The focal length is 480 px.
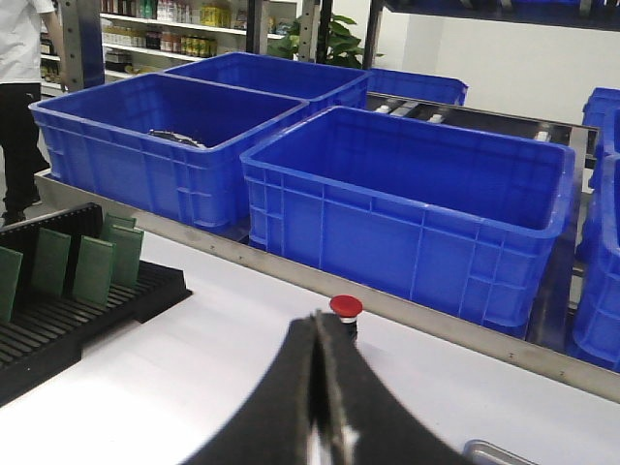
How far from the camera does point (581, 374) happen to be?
55.7cm

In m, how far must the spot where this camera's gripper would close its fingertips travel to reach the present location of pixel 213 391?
0.43

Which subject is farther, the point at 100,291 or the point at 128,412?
the point at 100,291

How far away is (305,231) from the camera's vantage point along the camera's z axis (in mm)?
687

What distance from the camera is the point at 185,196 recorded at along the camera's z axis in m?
0.78

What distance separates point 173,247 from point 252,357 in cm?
31.1

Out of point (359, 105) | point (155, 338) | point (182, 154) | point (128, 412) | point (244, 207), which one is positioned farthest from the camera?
point (359, 105)

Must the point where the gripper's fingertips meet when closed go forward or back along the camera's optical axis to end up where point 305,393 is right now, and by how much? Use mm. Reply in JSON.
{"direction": "back", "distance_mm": 36}

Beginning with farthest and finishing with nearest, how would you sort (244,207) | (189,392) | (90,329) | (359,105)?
(359,105)
(244,207)
(90,329)
(189,392)

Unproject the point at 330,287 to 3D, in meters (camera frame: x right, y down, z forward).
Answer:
(0.034, 0.095, 0.692)

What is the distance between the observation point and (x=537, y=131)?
135.3 cm

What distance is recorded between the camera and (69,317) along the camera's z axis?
541 millimetres

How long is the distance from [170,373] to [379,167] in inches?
21.77

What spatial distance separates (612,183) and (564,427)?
0.33 meters

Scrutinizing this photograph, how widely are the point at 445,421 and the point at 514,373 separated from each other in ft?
0.45

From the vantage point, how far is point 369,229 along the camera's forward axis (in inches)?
24.77

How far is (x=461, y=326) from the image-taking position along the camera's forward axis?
0.61 m

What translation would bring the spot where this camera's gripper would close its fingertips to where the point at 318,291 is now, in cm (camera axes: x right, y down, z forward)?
(1.4, 7.1, 58.8)

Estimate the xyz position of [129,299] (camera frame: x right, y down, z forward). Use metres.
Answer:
(-0.216, 0.095, 0.583)

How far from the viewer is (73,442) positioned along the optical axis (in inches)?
16.94

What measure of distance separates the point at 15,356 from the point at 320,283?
0.38m

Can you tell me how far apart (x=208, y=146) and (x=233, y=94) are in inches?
5.92

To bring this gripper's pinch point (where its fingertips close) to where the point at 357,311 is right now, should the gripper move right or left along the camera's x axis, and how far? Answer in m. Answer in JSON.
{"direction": "right", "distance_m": 0.054}

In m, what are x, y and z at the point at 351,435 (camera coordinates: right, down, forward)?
(0.006, 0.030, 0.068)

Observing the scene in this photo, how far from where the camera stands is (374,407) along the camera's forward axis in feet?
0.25

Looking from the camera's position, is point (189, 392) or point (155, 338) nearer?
point (189, 392)

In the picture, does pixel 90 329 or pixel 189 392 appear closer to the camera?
pixel 189 392
